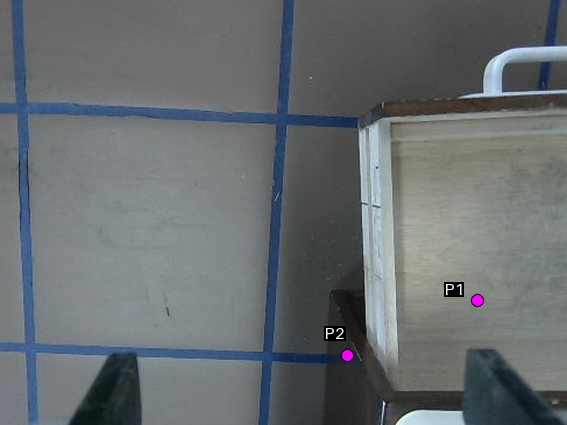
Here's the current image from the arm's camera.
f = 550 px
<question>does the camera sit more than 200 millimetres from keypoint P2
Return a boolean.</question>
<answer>True</answer>
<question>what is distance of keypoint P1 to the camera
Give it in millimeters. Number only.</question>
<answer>415</answer>
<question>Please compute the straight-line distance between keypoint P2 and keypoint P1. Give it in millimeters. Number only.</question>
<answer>110</answer>
